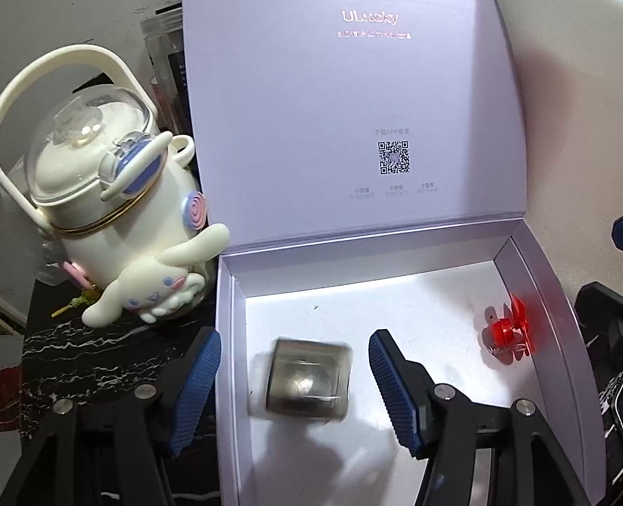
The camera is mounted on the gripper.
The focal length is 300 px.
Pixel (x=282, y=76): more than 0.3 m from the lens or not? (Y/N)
N
